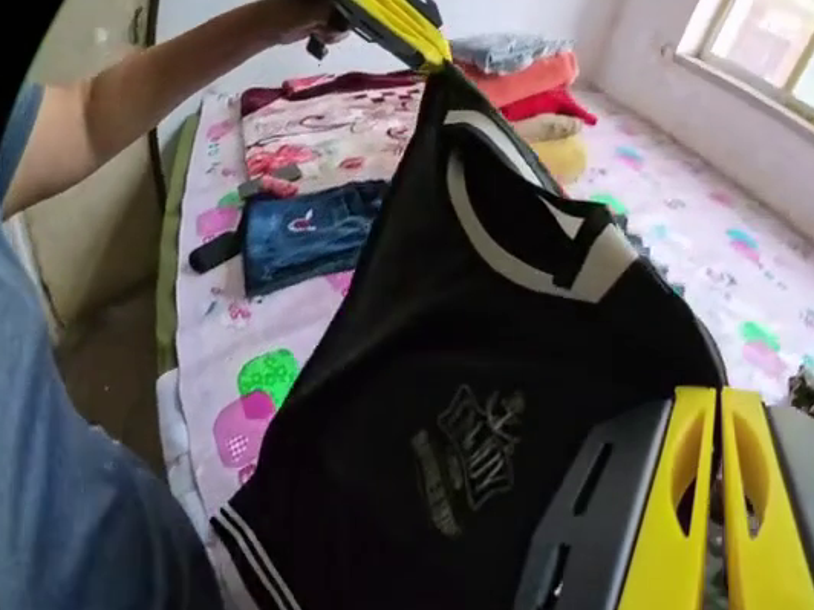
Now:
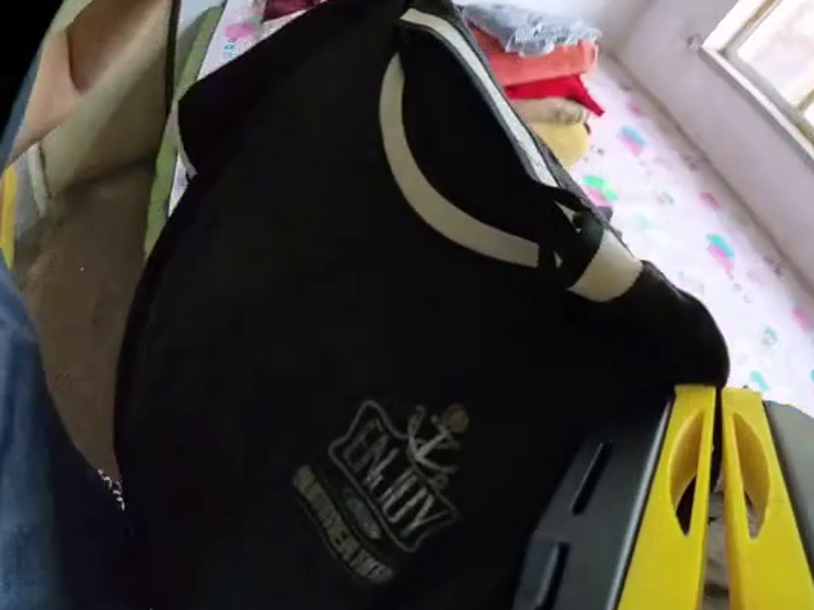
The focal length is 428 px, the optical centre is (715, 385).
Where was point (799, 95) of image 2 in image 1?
[782, 76]
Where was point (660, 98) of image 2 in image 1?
[648, 115]
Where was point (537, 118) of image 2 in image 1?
[533, 137]
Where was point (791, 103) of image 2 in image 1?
[777, 85]
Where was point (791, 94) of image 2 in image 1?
[774, 76]
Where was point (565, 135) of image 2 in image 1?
[562, 149]
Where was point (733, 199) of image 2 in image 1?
[743, 194]
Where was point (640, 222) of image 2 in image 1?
[658, 230]
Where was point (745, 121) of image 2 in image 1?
[737, 115]
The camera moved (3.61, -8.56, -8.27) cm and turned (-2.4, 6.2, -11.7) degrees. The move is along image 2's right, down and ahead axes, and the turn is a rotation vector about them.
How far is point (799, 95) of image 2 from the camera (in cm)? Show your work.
Match in image 1: (782, 76)
Lens distortion: too large to triangulate
Depth ≈ 235.1 cm
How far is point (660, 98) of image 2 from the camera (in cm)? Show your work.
Match in image 1: (648, 115)
Lens distortion: too large to triangulate
Depth ≈ 262.9 cm
